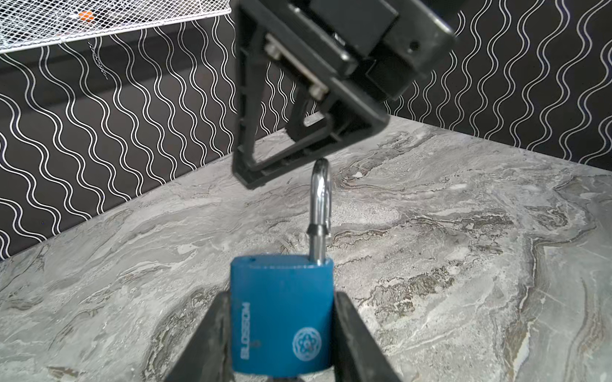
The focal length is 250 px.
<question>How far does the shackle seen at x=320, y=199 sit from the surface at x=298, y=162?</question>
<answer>Around 0.8 inches, point to point.</answer>
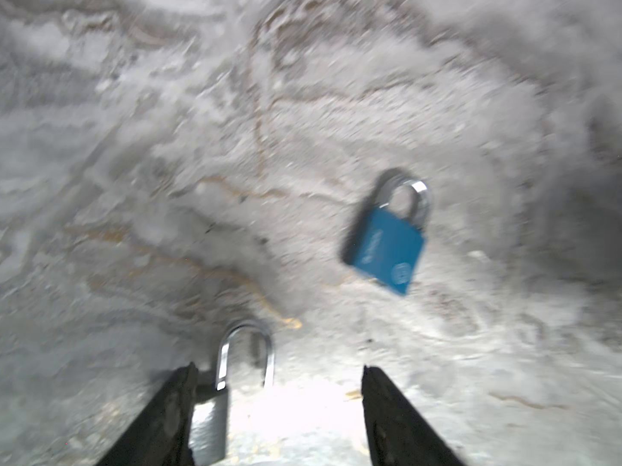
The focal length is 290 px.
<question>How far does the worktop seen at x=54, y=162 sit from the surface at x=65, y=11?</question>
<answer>Around 2.7 inches, point to point.</answer>
